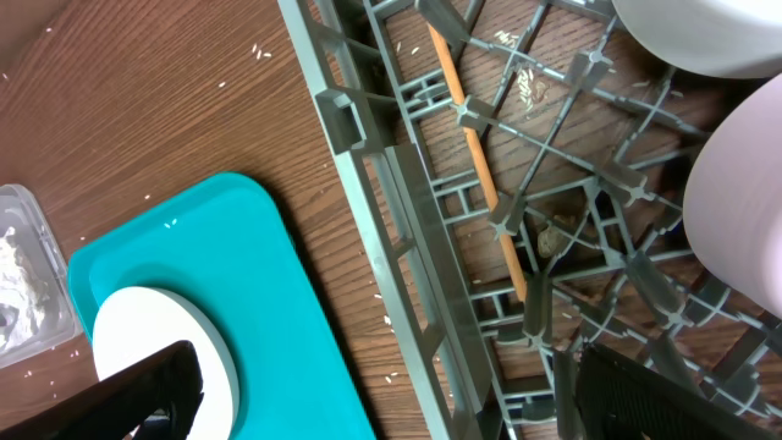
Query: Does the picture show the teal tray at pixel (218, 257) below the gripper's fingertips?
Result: No.
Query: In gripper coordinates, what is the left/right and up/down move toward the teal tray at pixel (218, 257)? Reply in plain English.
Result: Move the gripper 15.5 centimeters to the left and 11.0 centimeters down.
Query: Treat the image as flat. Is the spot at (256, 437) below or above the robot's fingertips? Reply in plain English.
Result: In the image, the spot at (256, 437) is below the robot's fingertips.
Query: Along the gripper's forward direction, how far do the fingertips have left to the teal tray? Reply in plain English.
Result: About 23.8 centimeters along the axis.
